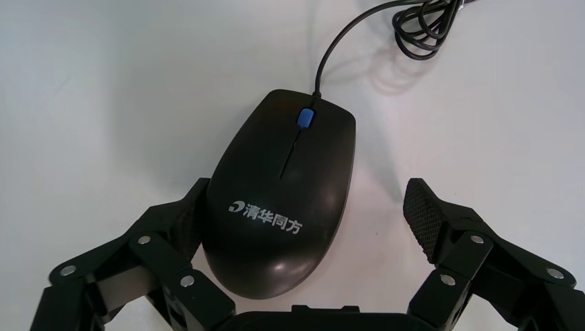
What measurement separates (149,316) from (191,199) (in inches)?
2.28

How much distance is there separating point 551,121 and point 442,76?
73 mm

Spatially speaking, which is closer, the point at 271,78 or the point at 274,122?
the point at 274,122

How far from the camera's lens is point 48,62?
0.175 meters

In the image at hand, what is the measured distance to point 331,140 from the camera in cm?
13.6

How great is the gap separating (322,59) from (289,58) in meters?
0.024

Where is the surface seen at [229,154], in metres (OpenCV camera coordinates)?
(-0.028, -0.005, 0.134)

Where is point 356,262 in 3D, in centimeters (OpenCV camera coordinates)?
(3.1, 4.6, 14.4)

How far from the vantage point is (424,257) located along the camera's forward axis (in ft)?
0.484

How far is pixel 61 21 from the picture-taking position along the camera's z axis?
188 millimetres

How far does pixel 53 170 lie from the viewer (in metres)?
0.150

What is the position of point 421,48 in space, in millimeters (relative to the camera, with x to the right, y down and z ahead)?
(79, -72, 184)

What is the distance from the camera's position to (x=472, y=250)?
9.1 centimetres

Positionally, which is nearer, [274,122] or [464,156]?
[274,122]

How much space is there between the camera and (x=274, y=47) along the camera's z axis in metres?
0.195

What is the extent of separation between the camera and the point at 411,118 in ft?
0.593

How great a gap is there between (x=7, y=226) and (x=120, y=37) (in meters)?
0.120

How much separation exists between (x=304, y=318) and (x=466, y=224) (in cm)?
7.4

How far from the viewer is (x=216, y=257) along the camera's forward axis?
118 millimetres

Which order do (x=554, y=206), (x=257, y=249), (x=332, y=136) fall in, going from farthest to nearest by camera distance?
1. (x=554, y=206)
2. (x=332, y=136)
3. (x=257, y=249)

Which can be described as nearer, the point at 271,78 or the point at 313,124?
the point at 313,124

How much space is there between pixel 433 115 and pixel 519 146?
54 mm

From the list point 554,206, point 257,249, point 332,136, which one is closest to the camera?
point 257,249
